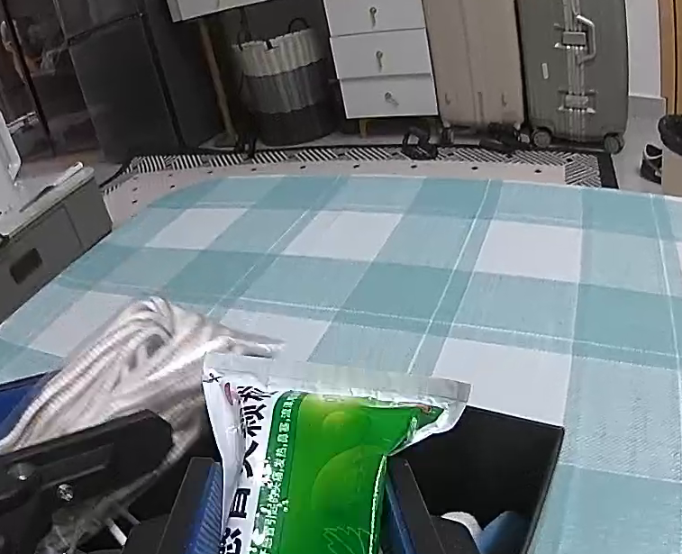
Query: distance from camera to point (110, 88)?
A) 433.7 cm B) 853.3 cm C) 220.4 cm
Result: C) 220.4 cm
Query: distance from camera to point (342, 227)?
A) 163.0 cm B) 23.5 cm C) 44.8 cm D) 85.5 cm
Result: C) 44.8 cm
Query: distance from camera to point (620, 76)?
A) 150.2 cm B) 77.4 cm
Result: A) 150.2 cm
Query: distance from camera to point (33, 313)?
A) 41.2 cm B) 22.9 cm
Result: A) 41.2 cm
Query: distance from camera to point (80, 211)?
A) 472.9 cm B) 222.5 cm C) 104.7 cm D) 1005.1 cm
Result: C) 104.7 cm
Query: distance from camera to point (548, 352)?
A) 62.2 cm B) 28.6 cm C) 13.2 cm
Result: B) 28.6 cm
